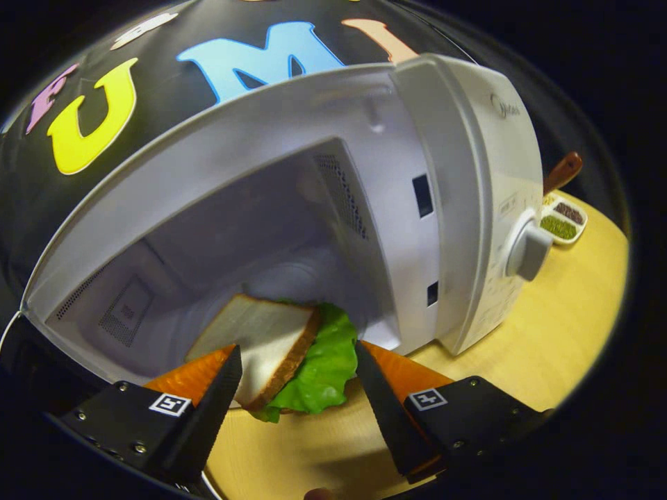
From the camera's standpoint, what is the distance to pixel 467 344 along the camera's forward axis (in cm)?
14.9

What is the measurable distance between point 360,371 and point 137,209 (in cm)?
16.4

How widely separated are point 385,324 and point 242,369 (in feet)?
0.392

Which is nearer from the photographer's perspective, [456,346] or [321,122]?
[321,122]

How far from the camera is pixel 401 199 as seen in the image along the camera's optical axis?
0.327 ft

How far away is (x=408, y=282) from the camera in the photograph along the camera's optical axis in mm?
127

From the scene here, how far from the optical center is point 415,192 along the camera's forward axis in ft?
0.325

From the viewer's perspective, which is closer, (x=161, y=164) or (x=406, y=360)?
(x=161, y=164)

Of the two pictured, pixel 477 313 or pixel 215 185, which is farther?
pixel 477 313

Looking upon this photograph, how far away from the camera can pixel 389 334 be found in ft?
0.549

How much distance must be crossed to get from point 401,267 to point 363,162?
6.7 cm

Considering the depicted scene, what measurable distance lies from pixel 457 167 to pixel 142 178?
131mm

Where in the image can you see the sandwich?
(283, 351)

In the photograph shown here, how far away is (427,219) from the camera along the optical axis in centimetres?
10.9

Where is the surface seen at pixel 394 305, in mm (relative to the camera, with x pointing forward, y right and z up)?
(137, 41, -40)

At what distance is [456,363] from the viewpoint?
0.527ft

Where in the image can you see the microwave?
[460,208]

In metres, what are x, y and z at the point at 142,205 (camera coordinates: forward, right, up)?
(0.066, -0.078, 0.023)

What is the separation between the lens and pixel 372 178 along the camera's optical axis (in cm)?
9.1
